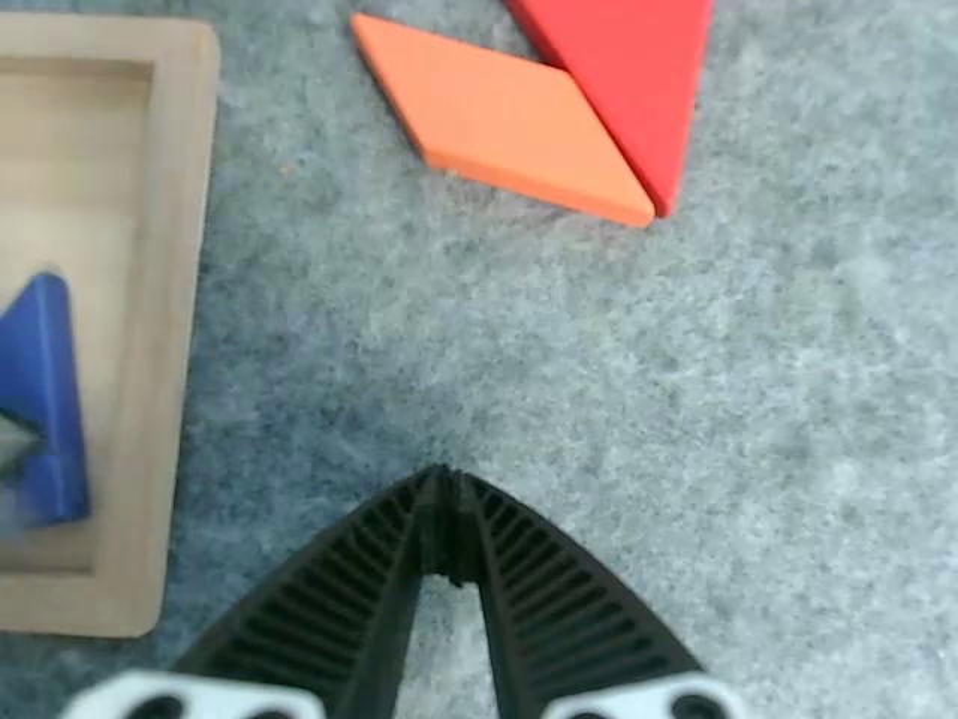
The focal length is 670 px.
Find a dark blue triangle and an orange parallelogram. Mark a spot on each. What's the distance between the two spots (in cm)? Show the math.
Dark blue triangle: at (38, 370), depth ≈ 12.8 cm
Orange parallelogram: at (506, 120), depth ≈ 13.7 cm
Gap in the image plane ≈ 10.2 cm
Depth gap = 13.7 - 12.8 = 0.9 cm
Distance = √(gap in the image plane² + depth gap²) = √(10.2² + 0.9²) = 10.2 cm
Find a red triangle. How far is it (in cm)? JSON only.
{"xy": [633, 53], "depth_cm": 14.1}
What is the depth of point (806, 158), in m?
0.147
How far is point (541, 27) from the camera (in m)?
0.142
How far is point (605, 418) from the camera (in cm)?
13.8
